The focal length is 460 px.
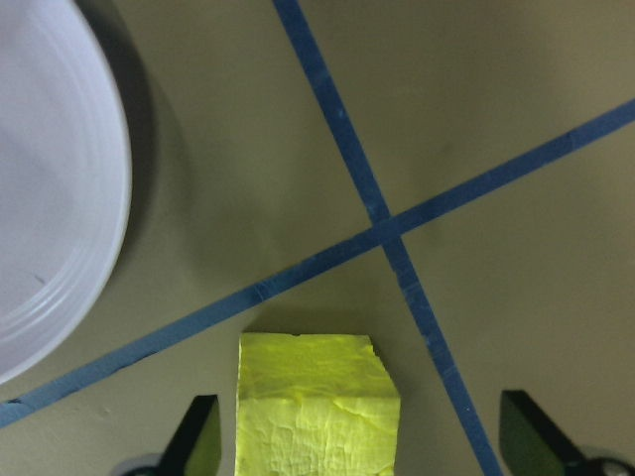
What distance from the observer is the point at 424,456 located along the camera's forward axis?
243mm

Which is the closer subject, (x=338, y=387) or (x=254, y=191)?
(x=338, y=387)

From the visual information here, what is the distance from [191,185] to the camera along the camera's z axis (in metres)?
0.202

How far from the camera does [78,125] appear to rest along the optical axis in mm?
186

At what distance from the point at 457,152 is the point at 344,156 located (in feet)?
0.175

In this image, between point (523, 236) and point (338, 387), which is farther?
point (523, 236)

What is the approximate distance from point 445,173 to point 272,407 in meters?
0.129

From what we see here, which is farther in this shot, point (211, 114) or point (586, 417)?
point (586, 417)

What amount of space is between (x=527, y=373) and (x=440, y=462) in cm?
6.6

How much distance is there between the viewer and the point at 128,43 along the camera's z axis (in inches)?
7.44

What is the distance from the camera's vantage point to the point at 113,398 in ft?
0.711

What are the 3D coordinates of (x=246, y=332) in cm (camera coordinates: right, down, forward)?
(-3.6, 4.6, 21.7)

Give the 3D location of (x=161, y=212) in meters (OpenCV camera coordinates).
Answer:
(-0.072, -0.010, 0.203)

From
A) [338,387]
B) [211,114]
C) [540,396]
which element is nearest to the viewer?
[338,387]

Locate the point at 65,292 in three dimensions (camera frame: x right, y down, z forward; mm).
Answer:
(-110, 24, 195)

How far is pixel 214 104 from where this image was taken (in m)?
0.197

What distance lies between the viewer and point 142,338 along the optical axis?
0.212 meters

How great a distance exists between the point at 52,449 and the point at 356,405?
15.7 centimetres

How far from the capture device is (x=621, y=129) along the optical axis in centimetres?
22.1

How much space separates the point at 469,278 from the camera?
8.90 inches

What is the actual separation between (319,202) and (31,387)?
0.158 metres

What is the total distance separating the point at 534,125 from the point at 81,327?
0.229 meters

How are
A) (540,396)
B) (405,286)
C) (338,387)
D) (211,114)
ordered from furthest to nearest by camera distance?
1. (540,396)
2. (405,286)
3. (211,114)
4. (338,387)
